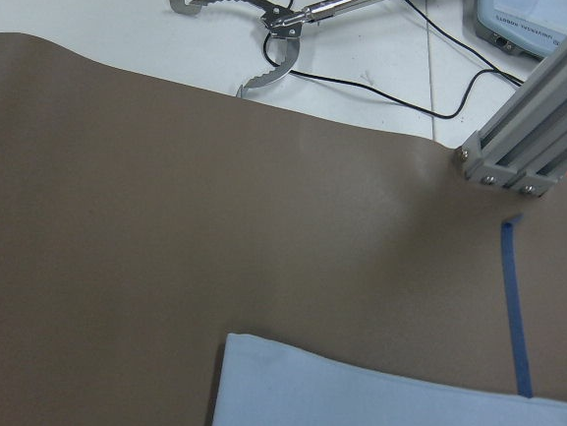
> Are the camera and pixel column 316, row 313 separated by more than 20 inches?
no
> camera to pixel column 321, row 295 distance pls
11.0 inches
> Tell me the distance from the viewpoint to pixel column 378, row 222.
12.3 inches
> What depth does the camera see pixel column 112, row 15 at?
19.5 inches
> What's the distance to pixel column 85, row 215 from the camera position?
10.7 inches
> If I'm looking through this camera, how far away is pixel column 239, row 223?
11.4 inches
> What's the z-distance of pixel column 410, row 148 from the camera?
13.8 inches
